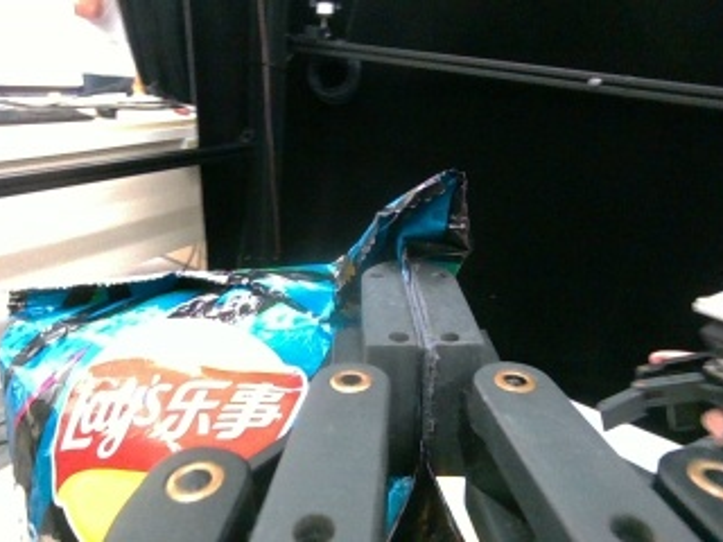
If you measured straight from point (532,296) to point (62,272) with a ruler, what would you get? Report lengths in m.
I'd say 1.475 m.
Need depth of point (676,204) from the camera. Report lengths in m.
Somewhere near 1.209 m.
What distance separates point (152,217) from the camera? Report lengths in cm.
Close to 183.1 cm.
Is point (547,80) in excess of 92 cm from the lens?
Yep.
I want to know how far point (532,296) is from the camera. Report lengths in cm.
About 145.0 cm.
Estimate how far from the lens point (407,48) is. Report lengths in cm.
Roughly 144.9 cm from the viewpoint.
